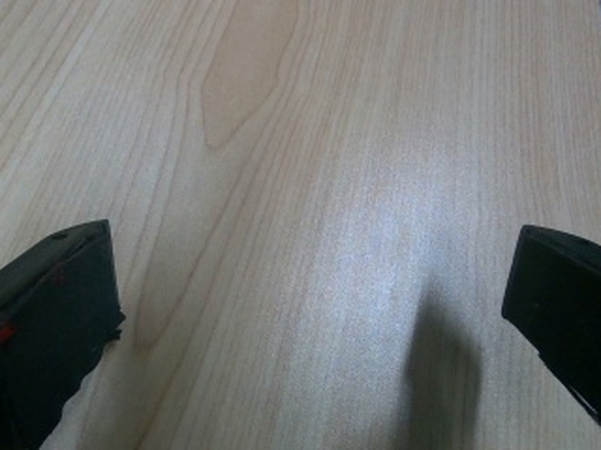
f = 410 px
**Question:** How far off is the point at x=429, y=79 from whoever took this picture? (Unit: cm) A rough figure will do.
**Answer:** 14 centimeters from the camera.

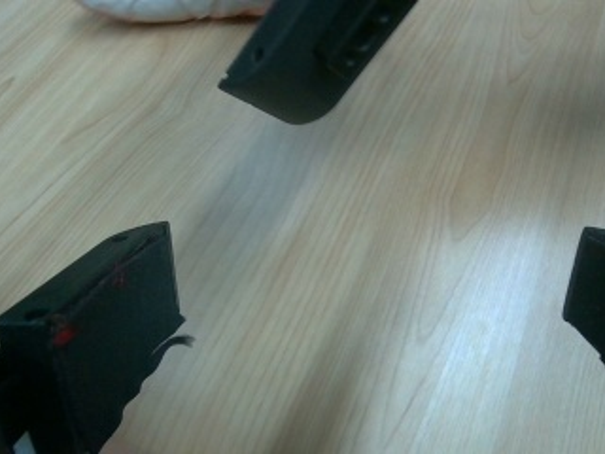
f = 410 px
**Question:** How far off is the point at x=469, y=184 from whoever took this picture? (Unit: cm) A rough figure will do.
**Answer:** 23 centimeters from the camera.

